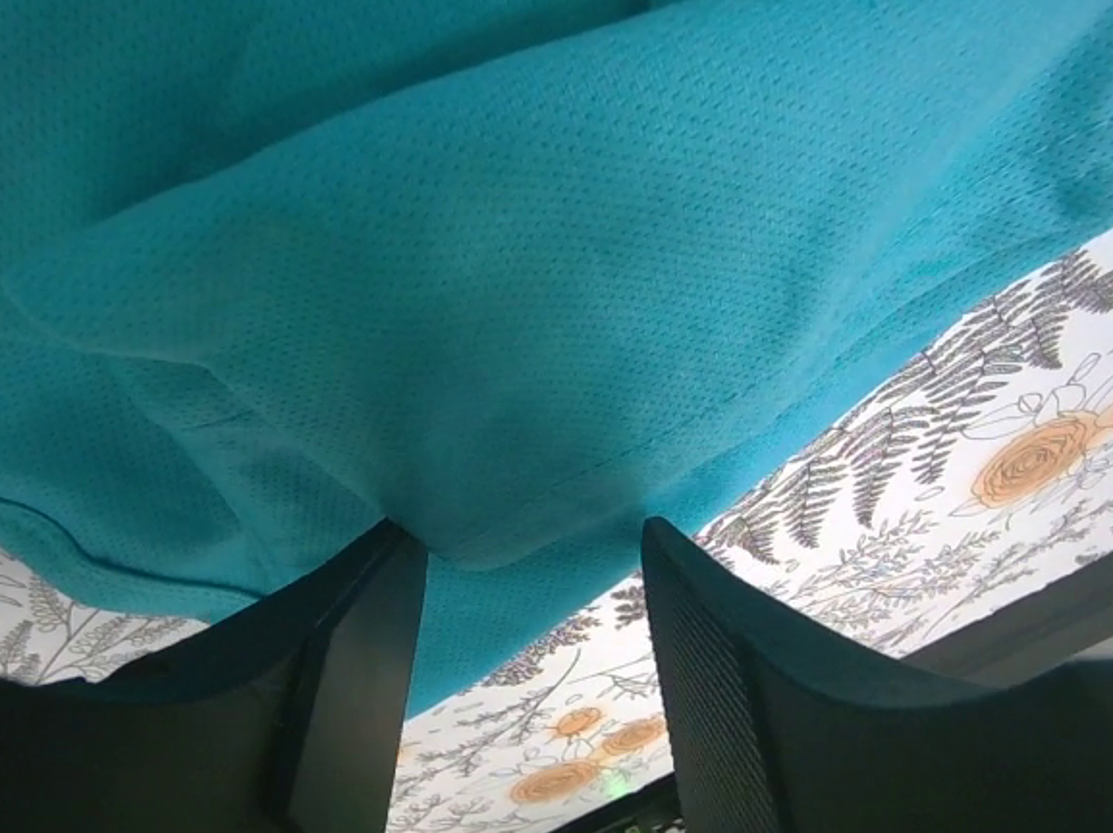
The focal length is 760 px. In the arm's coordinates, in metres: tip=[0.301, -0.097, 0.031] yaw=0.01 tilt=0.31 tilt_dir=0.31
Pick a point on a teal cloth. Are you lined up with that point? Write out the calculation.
Teal cloth: at (504, 261)
Spot straight below the gripper: (527, 528)
Offset right in the picture ≈ -0.006 m
Offset up in the picture ≈ 0.069 m
Picture right, in the arm's axes = (cos(yaw), sin(yaw)) = (cos(0.01), sin(0.01)) = (1.000, 0.010)
Picture up, in the arm's axes = (-sin(yaw), cos(yaw)) = (-0.010, 1.000)
Move = offset right × picture right + offset up × picture up = -0.006 × (1.000, 0.010) + 0.069 × (-0.010, 1.000) = (-0.007, 0.069) m
New position = tip + move = (0.301, -0.097) + (-0.007, 0.069) = (0.294, -0.028) m
Distance to move = √((-0.007)² + 0.069²) = 0.069 m
Lined up (within 0.02 m)? 0.069 ≥ 0.02, so no
